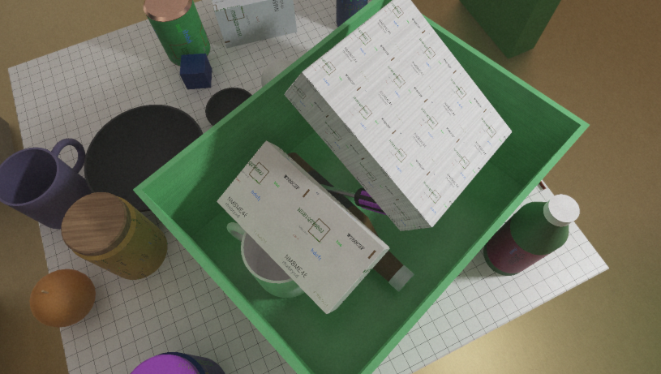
The distance from the camera to the cube near (195, 71) is 0.687 meters.
Of the two, the box near (253, 15) and the bottle near (530, 234), the one nearest the camera is the bottle.
Pixel (560, 131) is at a depth of 0.509 meters.
The camera sees the mug near (36, 178) at a depth of 0.624 meters.
From the viewpoint of this photo, pixel (278, 358) is 0.547 meters away.
The Euclidean distance from the box near (253, 15) to the bottle near (530, 234) measures 0.532 meters.
In terms of distance to the camera, between pixel (566, 372) and pixel (327, 325) the larger belongs to pixel (566, 372).
As the crow flies, the cube near (195, 71) to pixel (577, 213) is 0.563 meters.
